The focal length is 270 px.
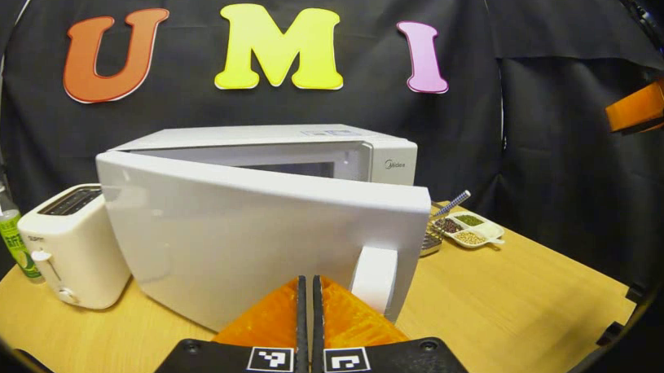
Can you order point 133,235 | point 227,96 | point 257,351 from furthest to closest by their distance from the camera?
point 227,96 → point 133,235 → point 257,351

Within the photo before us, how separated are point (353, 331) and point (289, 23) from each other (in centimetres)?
73.1

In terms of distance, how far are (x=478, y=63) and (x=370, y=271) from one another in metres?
1.018

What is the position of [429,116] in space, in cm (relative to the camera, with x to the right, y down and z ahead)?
(31.8, -25.1, 76.8)

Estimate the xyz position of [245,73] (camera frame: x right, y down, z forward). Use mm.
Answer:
(-209, -310, 554)

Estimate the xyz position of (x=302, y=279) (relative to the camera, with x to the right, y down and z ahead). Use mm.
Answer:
(-16, 60, 138)

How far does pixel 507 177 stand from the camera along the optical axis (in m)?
0.872

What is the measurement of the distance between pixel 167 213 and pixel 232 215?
0.207 feet

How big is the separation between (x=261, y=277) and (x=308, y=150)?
0.583ft

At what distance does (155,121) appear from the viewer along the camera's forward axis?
489mm

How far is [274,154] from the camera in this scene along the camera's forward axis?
28.5 cm

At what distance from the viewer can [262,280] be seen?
17.2cm

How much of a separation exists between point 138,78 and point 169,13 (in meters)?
0.212

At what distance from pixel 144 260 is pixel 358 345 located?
0.780ft

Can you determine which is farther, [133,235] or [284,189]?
[133,235]

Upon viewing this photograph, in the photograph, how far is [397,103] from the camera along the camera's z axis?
2.363ft

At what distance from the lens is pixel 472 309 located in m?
0.301

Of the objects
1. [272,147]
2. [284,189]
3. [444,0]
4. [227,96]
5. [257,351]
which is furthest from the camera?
[444,0]

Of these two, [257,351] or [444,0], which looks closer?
[257,351]

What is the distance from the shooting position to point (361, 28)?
0.626 meters

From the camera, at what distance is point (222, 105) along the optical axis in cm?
55.5

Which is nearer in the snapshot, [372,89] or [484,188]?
[372,89]

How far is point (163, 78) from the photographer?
0.468 m
